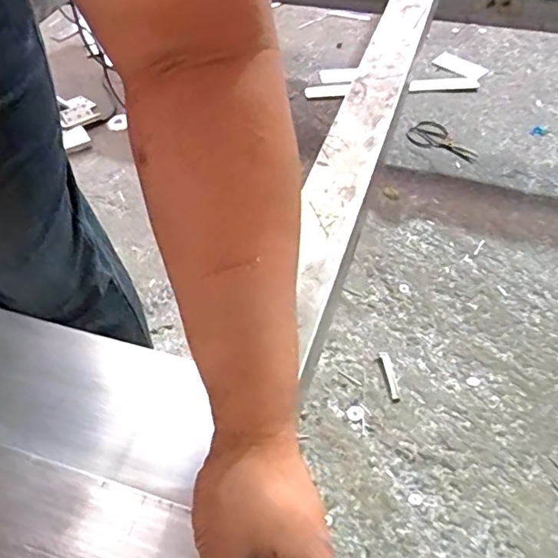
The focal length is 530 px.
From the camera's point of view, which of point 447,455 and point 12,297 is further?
point 447,455

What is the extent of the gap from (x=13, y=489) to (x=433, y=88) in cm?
162.8

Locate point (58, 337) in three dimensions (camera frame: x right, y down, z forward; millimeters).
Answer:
(-177, 47, 424)

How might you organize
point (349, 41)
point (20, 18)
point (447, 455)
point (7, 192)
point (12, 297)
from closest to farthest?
point (20, 18)
point (7, 192)
point (12, 297)
point (447, 455)
point (349, 41)

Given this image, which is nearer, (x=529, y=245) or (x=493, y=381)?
(x=493, y=381)

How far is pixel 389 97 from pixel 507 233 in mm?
561

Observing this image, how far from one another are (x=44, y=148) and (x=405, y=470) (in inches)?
28.91

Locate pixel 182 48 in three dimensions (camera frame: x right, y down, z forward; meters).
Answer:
(-0.048, -0.114, 0.257)

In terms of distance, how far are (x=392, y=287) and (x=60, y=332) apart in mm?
806

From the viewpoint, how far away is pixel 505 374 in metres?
1.003

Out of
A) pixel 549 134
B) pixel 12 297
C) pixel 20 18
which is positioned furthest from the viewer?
pixel 549 134

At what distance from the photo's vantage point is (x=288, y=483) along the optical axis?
0.293m

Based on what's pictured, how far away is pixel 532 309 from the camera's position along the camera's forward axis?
109.1 cm

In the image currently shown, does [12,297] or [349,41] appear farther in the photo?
[349,41]

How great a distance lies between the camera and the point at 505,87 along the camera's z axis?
1588 millimetres

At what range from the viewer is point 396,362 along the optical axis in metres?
1.019

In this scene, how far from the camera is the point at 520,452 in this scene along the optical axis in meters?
0.911

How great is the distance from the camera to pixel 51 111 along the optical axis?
1.597 feet

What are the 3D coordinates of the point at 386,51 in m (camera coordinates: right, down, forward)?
(0.178, -0.377, 0.876)

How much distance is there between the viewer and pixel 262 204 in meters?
0.286

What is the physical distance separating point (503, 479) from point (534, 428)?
113mm

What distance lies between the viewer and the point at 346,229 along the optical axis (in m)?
0.642

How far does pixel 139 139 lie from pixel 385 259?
0.924m
